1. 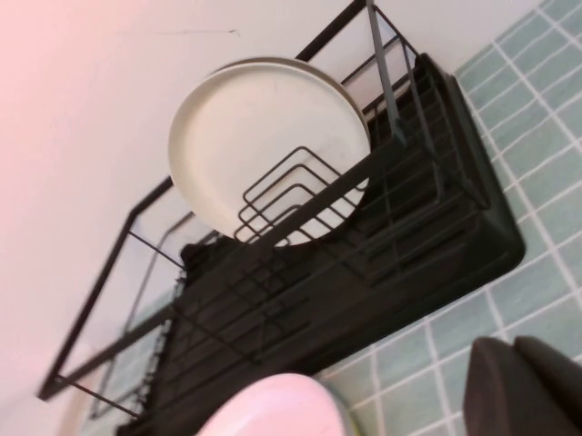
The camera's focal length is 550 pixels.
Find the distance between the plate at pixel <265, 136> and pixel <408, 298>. 22.3 centimetres
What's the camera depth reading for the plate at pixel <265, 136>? 50.3 centimetres
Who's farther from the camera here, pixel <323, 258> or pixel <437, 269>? Pixel <323, 258>
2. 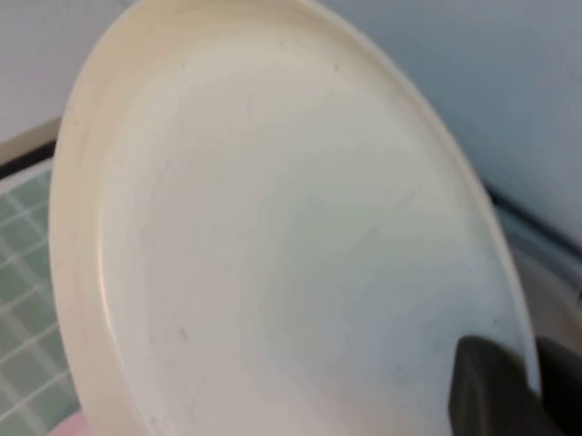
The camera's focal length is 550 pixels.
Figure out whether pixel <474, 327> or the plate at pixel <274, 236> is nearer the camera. Pixel <474, 327>
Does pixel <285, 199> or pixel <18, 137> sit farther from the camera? Pixel <18, 137>
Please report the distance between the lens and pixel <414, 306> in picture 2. 13.2 centimetres
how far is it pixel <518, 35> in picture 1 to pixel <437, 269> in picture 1 23.2 centimetres
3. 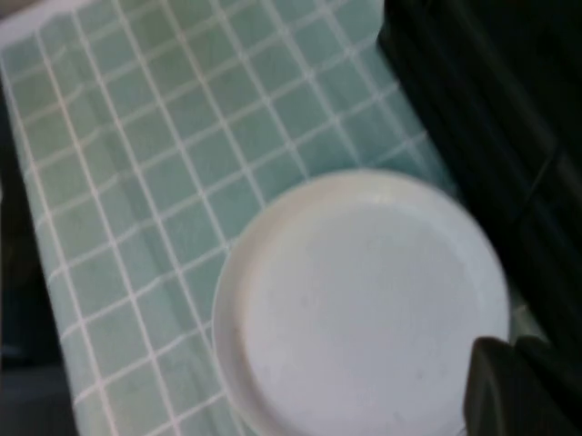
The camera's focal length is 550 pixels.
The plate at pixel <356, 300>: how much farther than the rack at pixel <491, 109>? 5.9 centimetres
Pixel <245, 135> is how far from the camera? 43.6 centimetres
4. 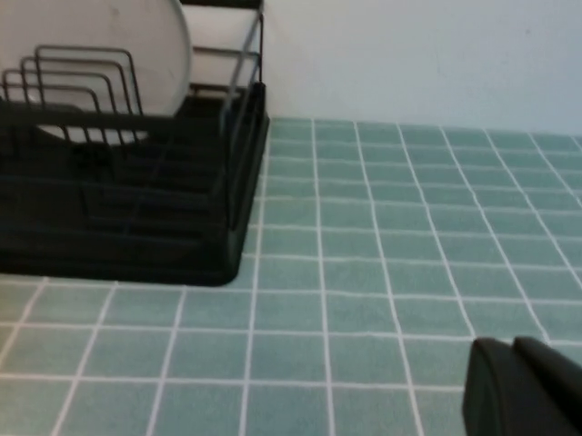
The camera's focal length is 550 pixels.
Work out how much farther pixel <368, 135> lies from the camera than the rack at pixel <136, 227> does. 14.6 centimetres
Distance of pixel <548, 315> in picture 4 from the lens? 33.4 centimetres
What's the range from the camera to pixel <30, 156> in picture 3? 46.2 centimetres
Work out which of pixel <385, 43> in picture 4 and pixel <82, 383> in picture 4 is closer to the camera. Pixel <82, 383> in picture 4
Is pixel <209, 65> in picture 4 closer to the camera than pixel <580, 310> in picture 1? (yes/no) No
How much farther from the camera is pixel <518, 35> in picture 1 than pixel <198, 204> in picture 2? 26.8 centimetres
